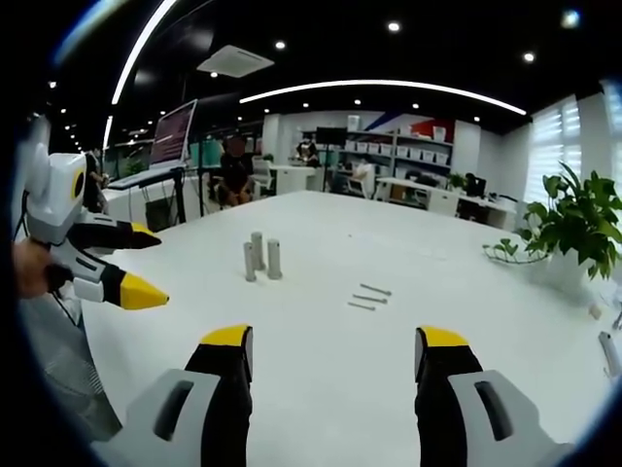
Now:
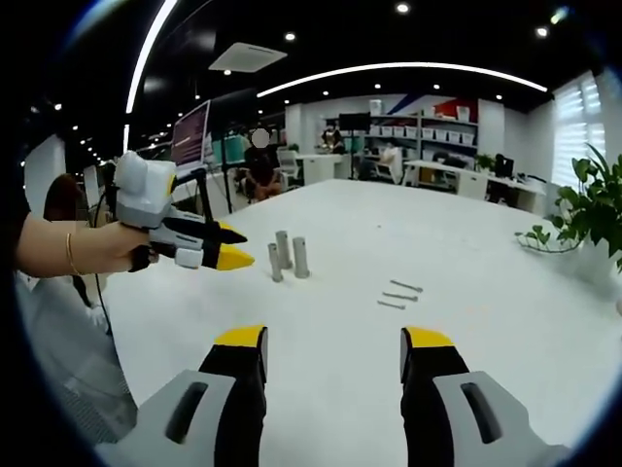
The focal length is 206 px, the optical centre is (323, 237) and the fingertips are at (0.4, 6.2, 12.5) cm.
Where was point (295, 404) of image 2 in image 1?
[278, 403]
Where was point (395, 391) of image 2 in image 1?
[376, 390]
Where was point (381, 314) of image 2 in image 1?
[353, 315]
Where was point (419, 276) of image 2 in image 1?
[388, 281]
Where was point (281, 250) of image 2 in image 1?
[255, 251]
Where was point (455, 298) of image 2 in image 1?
[423, 301]
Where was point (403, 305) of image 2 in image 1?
[373, 306]
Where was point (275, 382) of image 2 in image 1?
[256, 379]
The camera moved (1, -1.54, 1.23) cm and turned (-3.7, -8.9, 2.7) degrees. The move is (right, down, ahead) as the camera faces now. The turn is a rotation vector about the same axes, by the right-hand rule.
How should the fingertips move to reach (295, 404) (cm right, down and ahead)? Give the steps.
Same point in image 1: (278, 403)
Lens distortion: too large to triangulate
Depth by eye ≈ 14.2 cm
Right of the camera ≈ -2.6 cm
Down from the camera ≈ 15.3 cm
Offset = (right, down, depth) − fingertips = (-2.6, 15.3, 14.2) − (0.4, 6.2, 12.5) = (-3.0, 9.1, 1.7) cm
Between the fingers? no
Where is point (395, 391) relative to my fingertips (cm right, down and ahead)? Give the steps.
Same point in image 1: (376, 390)
Lens distortion: too large to triangulate
Depth by eye ≈ 14.7 cm
Right of the camera ≈ 6.8 cm
Down from the camera ≈ 14.7 cm
Offset = (right, down, depth) − fingertips = (6.8, 14.7, 14.7) − (0.4, 6.2, 12.5) = (6.4, 8.5, 2.2) cm
Between the fingers? no
